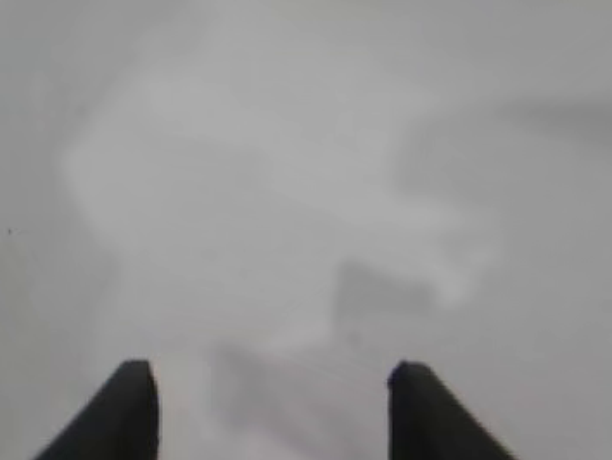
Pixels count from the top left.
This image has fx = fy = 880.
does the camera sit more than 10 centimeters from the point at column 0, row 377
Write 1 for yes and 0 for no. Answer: 1
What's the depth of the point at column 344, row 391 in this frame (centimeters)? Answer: 24.1 centimeters
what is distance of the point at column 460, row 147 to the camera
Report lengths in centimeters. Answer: 23.4 centimeters
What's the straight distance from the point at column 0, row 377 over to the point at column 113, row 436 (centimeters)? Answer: 19.1 centimeters
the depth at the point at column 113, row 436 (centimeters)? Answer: 9.7 centimeters
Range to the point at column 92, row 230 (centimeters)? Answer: 26.5 centimeters
